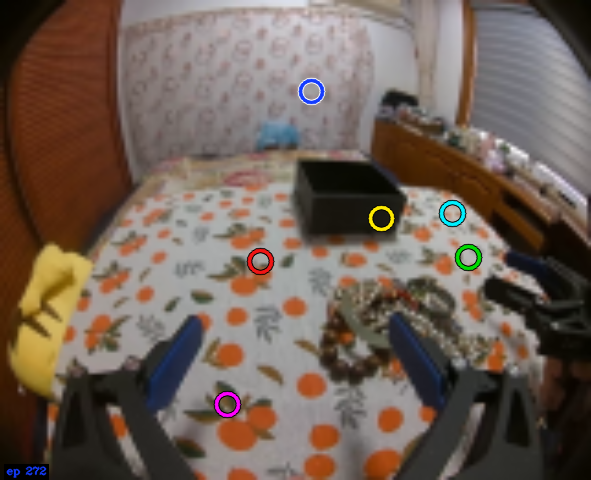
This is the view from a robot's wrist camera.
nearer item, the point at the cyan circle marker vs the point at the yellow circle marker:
the point at the yellow circle marker
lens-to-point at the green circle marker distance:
27 centimeters
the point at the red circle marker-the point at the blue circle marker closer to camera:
the point at the red circle marker
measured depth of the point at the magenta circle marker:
13 centimeters
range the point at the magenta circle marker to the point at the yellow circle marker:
27 centimeters
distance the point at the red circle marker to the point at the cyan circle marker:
37 centimeters
